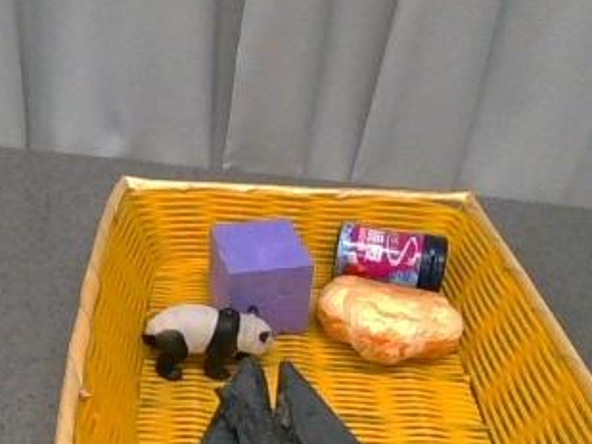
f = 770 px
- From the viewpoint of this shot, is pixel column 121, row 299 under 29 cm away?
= No.
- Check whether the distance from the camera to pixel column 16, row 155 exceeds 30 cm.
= Yes.
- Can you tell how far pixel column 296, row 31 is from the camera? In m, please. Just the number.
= 0.669
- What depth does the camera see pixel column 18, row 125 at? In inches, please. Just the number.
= 28.5
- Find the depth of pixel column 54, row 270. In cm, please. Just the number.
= 57.3
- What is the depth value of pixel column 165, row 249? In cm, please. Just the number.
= 59.4
